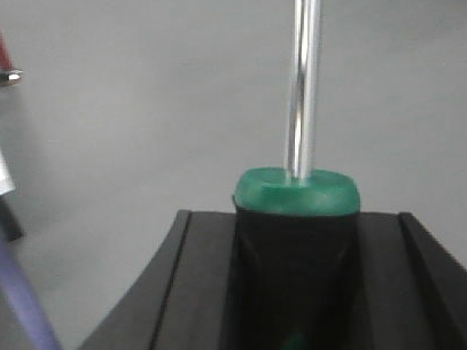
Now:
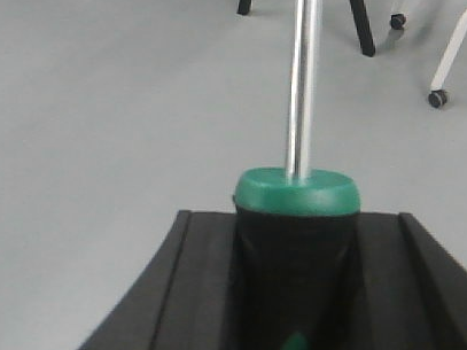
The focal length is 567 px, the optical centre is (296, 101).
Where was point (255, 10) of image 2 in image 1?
out of view
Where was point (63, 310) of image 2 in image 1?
hidden
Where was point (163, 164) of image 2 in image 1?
[402, 121]
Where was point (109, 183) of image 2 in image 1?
[353, 124]
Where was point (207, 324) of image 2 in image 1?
on the gripper
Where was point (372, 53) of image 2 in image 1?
out of view
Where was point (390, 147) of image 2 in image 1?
out of view
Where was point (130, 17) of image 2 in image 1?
out of view
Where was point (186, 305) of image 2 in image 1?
on the gripper
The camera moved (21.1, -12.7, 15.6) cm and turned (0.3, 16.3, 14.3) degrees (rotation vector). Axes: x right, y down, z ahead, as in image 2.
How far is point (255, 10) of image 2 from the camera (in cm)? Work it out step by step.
In image 1: out of view, so can't triangulate
Depth by eye ≈ 221.1 cm
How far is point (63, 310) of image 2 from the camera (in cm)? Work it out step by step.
In image 1: hidden, so can't triangulate
Depth by eye ≈ 128.1 cm
